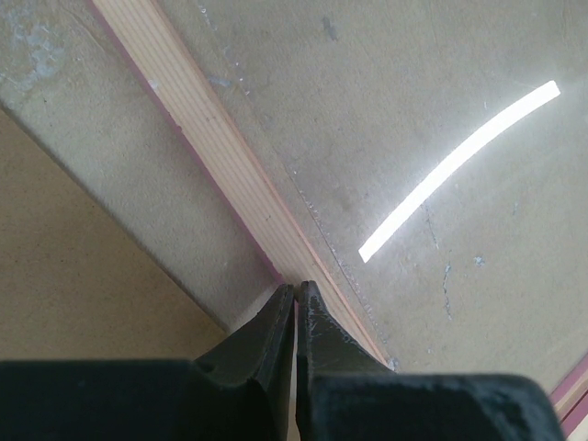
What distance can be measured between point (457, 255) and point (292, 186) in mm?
97

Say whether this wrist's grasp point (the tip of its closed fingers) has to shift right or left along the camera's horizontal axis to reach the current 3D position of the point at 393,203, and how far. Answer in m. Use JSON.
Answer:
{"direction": "right", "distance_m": 0.045}

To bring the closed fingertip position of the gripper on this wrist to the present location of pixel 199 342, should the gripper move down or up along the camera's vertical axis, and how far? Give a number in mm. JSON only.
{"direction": "down", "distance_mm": 21}

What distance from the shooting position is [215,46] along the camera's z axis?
0.150 meters

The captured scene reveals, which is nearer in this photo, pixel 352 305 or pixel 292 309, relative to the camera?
pixel 292 309

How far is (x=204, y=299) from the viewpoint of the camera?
157mm

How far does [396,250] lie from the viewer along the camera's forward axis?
0.186 meters

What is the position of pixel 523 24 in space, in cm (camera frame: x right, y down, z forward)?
(12.0, -10.3, 19.9)

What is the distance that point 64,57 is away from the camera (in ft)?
0.443

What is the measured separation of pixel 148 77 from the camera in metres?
0.130

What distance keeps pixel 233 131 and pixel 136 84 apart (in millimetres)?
39

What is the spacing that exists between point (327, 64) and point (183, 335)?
0.124m

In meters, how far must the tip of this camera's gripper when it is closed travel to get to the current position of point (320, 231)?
0.033

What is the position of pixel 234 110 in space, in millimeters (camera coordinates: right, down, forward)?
(-23, -42, 155)

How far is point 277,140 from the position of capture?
16.2cm

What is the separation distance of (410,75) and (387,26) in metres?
0.024

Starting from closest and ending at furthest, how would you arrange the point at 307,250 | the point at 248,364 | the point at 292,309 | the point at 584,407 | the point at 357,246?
the point at 248,364
the point at 292,309
the point at 307,250
the point at 357,246
the point at 584,407

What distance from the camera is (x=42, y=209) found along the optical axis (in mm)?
134

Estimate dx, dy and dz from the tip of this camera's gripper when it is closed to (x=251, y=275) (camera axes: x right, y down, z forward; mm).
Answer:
(-19, -4, 14)

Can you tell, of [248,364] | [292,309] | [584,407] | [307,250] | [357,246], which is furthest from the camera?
[584,407]

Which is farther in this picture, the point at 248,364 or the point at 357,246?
the point at 357,246

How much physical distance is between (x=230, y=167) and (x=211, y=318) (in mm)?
62

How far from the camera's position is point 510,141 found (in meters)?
0.203

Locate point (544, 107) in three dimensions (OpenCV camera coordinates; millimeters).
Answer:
(139, -62, 209)

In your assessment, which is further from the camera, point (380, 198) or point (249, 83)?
point (380, 198)

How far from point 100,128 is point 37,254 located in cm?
4.7

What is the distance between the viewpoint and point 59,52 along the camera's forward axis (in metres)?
0.134
